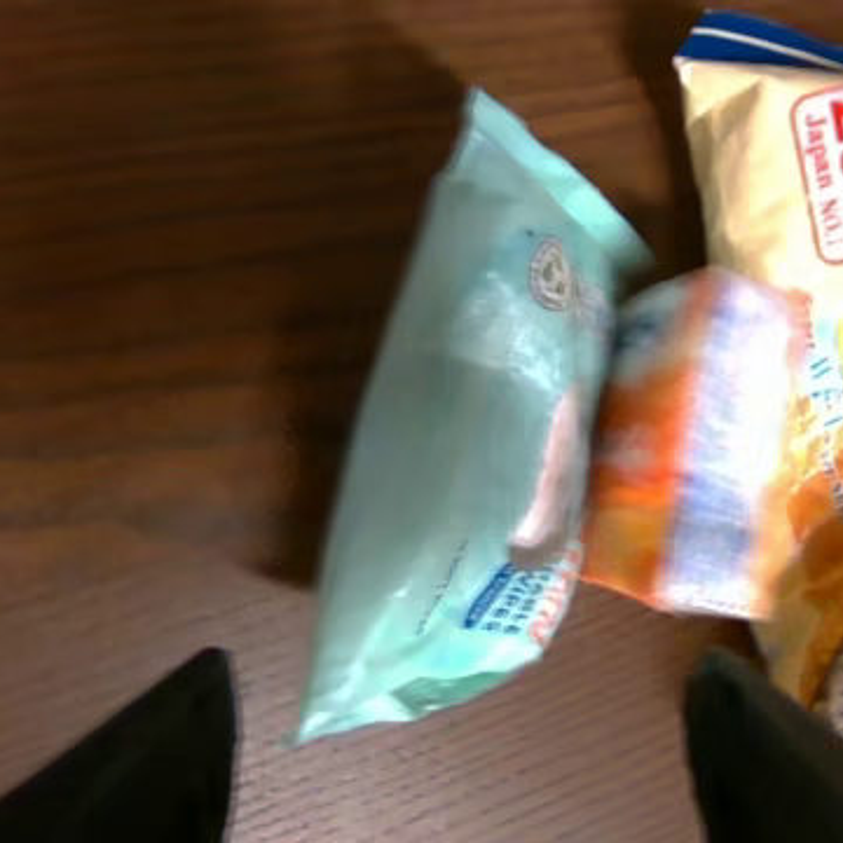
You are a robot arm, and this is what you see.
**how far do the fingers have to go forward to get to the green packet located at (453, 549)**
0.052m

